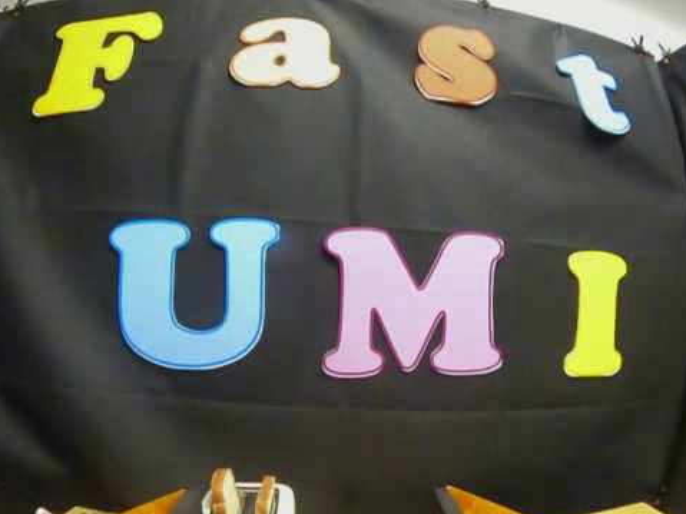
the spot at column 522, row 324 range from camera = 0.847 m
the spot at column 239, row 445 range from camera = 0.736 m
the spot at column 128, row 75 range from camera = 0.854 m
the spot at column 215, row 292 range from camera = 0.786 m
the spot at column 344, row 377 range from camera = 0.779 m
